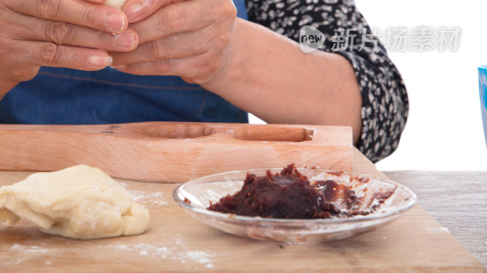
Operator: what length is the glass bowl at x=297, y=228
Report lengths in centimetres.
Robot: 14.8 centimetres
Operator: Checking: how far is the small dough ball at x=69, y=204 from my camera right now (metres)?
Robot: 0.625 metres
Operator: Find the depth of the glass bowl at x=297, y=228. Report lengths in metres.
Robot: 0.588 metres
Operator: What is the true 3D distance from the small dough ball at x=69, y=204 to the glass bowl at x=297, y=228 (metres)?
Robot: 0.143 metres
